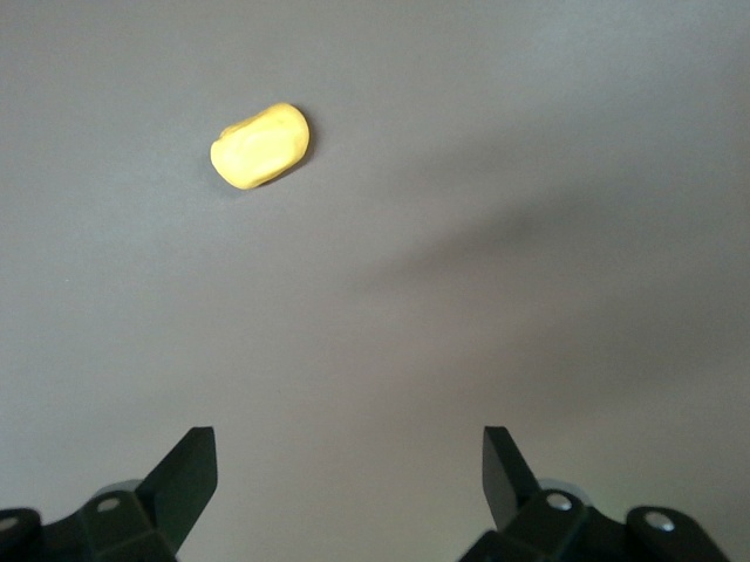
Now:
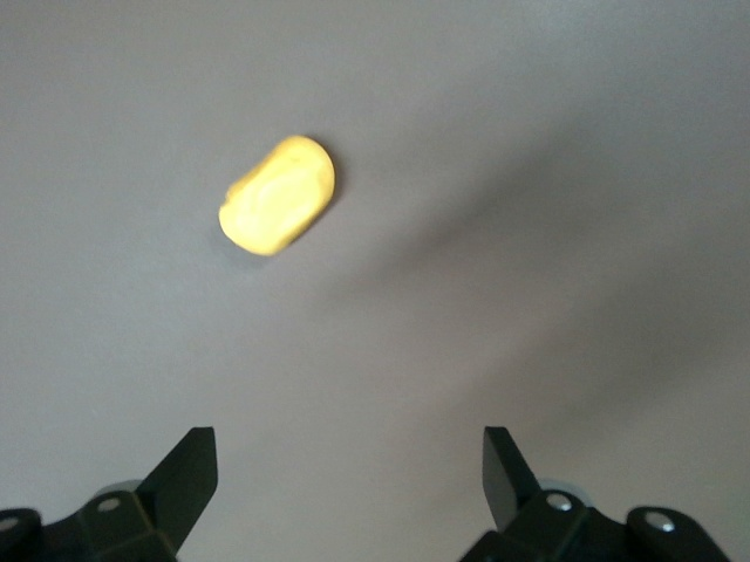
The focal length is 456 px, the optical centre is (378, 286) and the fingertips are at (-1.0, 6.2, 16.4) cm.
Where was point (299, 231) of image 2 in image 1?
[269, 178]
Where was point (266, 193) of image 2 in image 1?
[252, 141]
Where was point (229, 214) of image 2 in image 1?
[219, 149]
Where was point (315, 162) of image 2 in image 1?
[296, 127]
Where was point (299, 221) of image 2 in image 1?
[271, 170]
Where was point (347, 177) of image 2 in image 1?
[319, 146]
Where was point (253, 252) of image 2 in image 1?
[231, 183]
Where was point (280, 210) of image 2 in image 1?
[260, 157]
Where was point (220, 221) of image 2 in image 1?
[211, 153]
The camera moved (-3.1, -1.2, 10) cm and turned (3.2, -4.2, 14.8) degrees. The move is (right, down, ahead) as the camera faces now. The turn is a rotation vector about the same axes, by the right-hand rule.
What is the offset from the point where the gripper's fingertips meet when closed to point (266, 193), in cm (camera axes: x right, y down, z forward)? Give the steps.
Same point in image 1: (252, 141)
Lens distortion: small
Without the rotation = (252, 141) rotated by (-3.2, 4.2, -14.8) degrees = (260, 202)
Shift in y = 202 - 193 = 9 px, too small to triangulate
Estimated depth ~ 32.4 cm
Right of the camera = (x - centre x) * depth / focal length = (266 - 378) * 32.4 / 456 = -8.0 cm
Down from the camera = (y - centre y) * depth / focal length = (193 - 286) * 32.4 / 456 = -6.6 cm
From the fingertips = (right, down, depth) - fingertips = (-8.0, -6.6, 32.4) - (-1.0, 6.2, 16.4) = (-7.0, -12.8, 16.0) cm
Between the fingers? no
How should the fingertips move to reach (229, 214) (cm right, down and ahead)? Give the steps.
Same point in image 1: (219, 149)
Lens distortion: small
Without the rotation = (219, 149) rotated by (-3.2, 4.2, -14.8) degrees = (232, 218)
Shift in y = 218 - 214 = 4 px, too small to triangulate
Estimated depth ~ 32.8 cm
Right of the camera = (x - centre x) * depth / focal length = (229 - 378) * 32.8 / 456 = -10.7 cm
Down from the camera = (y - centre y) * depth / focal length = (214 - 286) * 32.8 / 456 = -5.2 cm
From the fingertips = (right, down, depth) - fingertips = (-10.7, -5.2, 32.8) - (-1.0, 6.2, 16.4) = (-9.7, -11.4, 16.4) cm
Between the fingers? no
